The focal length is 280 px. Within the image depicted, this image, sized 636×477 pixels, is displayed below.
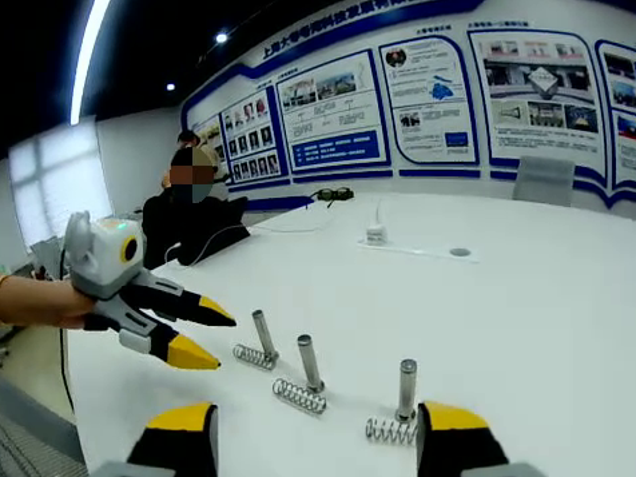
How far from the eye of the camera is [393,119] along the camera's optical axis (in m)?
2.160

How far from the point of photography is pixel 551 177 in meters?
1.173

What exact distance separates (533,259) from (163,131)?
5.227 m

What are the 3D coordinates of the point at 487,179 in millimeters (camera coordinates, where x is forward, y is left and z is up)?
(1827, -1268, 483)

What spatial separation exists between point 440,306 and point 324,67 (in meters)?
2.680

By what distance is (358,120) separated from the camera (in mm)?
2365

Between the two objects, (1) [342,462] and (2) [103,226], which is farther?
(2) [103,226]

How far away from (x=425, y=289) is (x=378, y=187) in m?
2.240

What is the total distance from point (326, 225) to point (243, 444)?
0.655m

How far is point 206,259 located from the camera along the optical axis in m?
0.678

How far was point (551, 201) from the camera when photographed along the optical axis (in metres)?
1.155

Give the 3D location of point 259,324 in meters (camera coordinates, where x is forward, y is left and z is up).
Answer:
(0.262, 0.057, -0.083)

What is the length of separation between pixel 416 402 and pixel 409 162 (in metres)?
2.276

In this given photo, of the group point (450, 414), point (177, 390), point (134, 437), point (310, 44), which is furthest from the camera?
point (310, 44)

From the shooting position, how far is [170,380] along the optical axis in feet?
0.834

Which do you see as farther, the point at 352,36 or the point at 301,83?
the point at 301,83

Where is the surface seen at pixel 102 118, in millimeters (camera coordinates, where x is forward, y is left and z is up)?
(3258, 3450, 2099)

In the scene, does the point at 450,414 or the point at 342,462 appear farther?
the point at 342,462

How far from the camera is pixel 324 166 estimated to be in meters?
2.809

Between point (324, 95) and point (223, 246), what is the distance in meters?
2.244

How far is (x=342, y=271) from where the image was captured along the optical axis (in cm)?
46.7

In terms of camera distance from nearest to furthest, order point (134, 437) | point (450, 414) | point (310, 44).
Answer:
point (450, 414)
point (134, 437)
point (310, 44)

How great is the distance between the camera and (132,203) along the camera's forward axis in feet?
12.675
